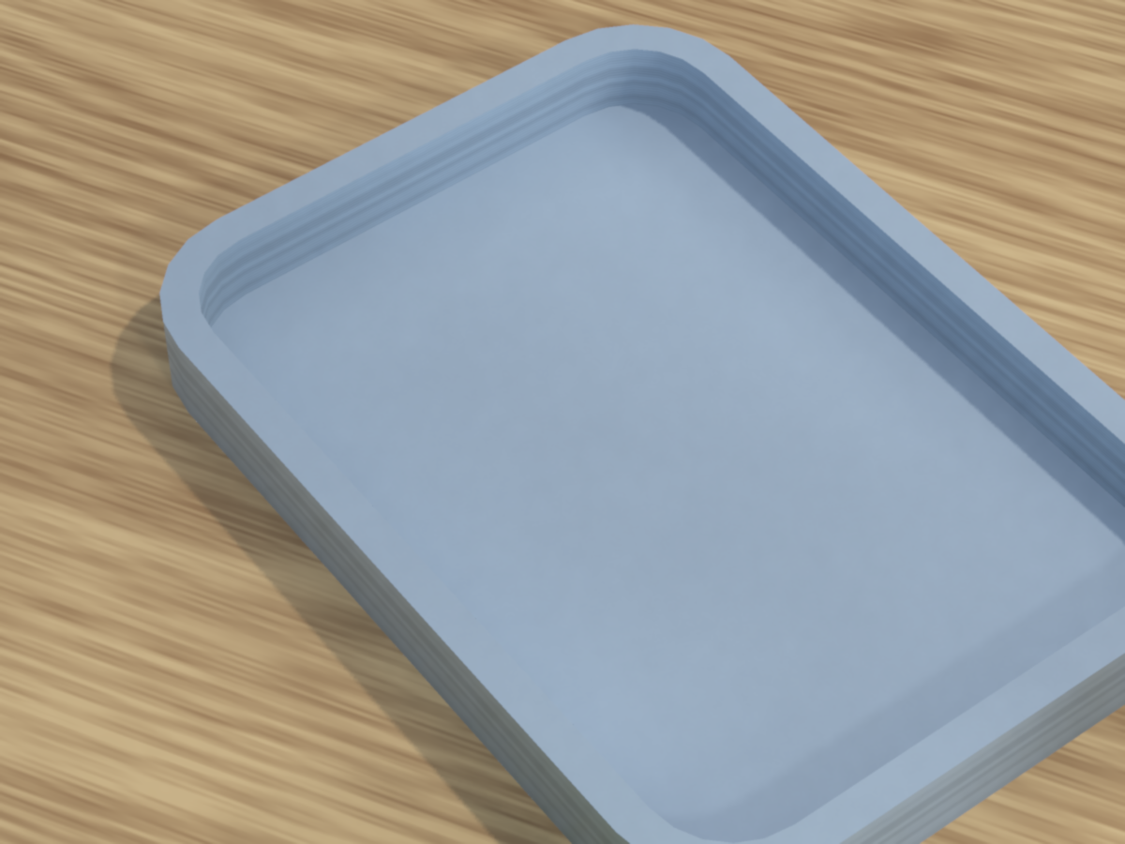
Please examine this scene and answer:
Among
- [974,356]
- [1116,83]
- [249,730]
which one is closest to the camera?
[249,730]

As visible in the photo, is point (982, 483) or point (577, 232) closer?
point (982, 483)

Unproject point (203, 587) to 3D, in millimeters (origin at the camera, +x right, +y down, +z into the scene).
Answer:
(-66, 30, 570)

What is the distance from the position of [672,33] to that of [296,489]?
13.8cm

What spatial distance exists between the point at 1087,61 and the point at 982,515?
13.0 centimetres

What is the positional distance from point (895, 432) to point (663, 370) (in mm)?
46

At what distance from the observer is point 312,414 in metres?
0.593

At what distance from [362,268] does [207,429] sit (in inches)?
1.94

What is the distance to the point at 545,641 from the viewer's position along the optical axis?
0.558m

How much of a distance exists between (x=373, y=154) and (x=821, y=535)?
0.121m

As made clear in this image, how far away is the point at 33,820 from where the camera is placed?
0.537m

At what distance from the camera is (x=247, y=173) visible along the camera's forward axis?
0.639 meters

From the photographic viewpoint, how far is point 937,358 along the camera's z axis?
602 mm

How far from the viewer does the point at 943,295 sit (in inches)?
23.47

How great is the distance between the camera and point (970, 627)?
0.561m

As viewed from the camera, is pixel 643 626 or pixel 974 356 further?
pixel 974 356

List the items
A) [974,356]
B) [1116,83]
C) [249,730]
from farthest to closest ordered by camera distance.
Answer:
1. [1116,83]
2. [974,356]
3. [249,730]

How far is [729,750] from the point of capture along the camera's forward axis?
1.782 feet

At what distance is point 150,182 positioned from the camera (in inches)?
25.09

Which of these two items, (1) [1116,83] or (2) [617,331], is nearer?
(2) [617,331]

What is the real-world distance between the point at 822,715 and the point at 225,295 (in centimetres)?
14.8

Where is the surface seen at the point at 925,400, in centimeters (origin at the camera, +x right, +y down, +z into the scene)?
(6.9, -0.4, 59.5)

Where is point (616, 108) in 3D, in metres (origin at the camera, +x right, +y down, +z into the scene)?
(0.011, -0.065, 0.647)
